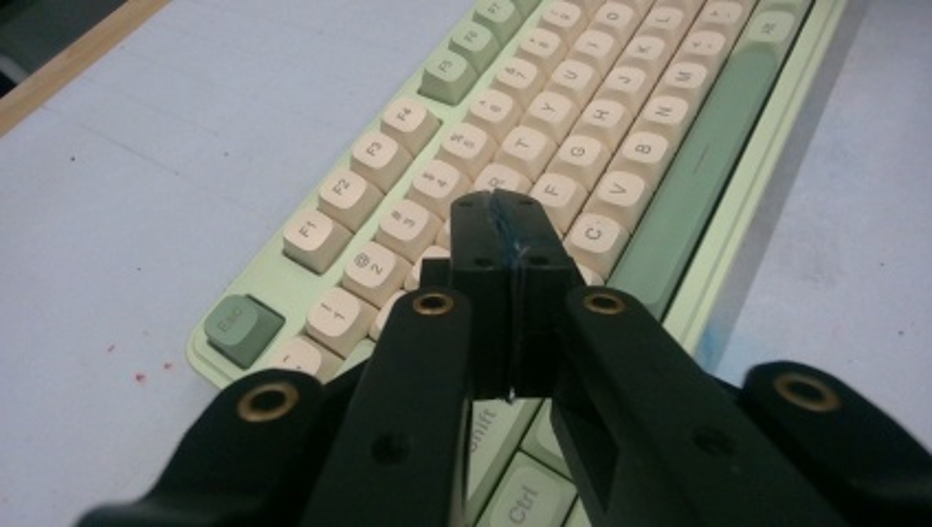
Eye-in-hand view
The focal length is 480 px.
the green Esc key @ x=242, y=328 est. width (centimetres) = 2
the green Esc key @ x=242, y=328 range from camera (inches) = 6
